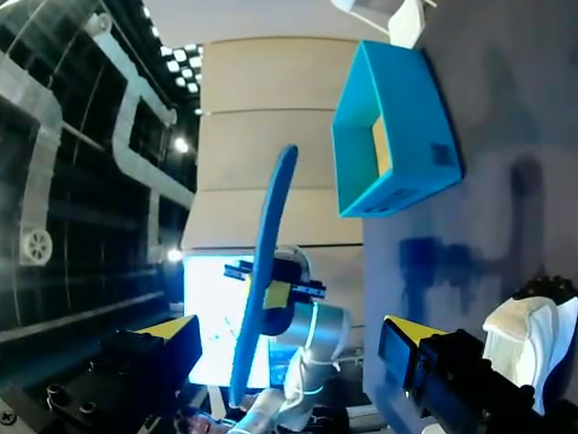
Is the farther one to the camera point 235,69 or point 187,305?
point 235,69

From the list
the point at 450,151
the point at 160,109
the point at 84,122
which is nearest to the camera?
the point at 450,151

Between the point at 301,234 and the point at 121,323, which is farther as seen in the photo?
the point at 121,323

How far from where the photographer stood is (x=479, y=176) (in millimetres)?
309

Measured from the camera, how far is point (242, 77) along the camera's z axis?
7.442 ft

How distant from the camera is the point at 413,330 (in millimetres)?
94

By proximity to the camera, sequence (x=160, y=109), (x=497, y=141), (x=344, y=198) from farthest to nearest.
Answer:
(x=160, y=109) → (x=344, y=198) → (x=497, y=141)

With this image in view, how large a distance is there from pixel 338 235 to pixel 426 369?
1.965 m

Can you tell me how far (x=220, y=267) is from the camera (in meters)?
1.832

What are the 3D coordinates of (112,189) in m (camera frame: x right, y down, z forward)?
(-3.331, -0.548, 3.942)

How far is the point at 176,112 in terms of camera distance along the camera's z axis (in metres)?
5.245

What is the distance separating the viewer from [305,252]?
76.21 inches

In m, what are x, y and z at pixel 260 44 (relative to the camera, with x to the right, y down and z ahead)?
(-0.293, -1.778, 2.158)

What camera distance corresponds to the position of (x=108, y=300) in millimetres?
3722

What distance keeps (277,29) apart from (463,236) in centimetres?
181.4

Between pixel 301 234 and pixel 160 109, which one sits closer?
pixel 301 234

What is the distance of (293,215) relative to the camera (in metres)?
2.136

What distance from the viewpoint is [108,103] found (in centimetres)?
349.6

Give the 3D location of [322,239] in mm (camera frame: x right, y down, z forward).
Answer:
(260, 174, 1978)

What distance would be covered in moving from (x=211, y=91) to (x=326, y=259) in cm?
199.1

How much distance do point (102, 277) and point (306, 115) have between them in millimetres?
4356

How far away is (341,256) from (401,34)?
1.610 metres

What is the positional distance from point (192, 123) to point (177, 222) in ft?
7.815
